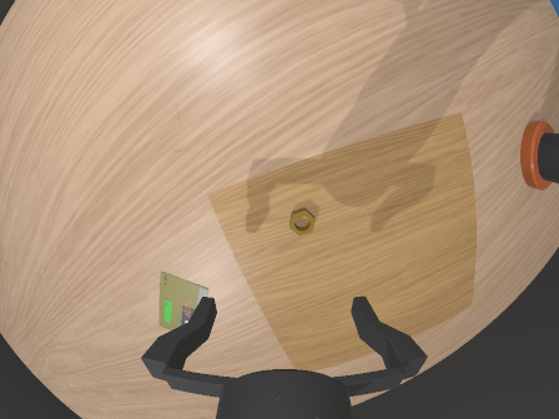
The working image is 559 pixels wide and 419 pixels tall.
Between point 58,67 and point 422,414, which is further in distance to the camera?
point 422,414

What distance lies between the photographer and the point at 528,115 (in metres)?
0.157

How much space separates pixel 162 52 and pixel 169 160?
10.0 centimetres

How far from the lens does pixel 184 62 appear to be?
164mm

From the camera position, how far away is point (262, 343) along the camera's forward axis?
0.241 metres

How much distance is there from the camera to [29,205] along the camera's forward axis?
20.5 centimetres

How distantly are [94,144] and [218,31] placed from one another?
6.45 inches

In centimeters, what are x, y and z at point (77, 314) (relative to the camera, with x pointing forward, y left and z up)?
(25.3, 31.9, -17.0)

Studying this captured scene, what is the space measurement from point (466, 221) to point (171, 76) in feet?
1.048

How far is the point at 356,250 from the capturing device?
0.205 meters

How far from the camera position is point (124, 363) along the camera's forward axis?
27.6cm

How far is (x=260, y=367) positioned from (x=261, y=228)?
192mm

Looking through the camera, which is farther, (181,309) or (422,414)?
(422,414)

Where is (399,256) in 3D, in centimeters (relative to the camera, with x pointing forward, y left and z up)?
(20.7, -11.7, -4.7)

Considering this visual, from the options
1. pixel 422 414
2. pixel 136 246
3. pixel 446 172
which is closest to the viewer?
pixel 446 172

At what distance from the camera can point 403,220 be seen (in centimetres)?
19.7

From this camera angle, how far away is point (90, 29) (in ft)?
0.480

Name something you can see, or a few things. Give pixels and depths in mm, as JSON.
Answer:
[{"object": "nut", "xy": [302, 228], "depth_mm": 195}, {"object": "card", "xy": [177, 301], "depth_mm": 227}]
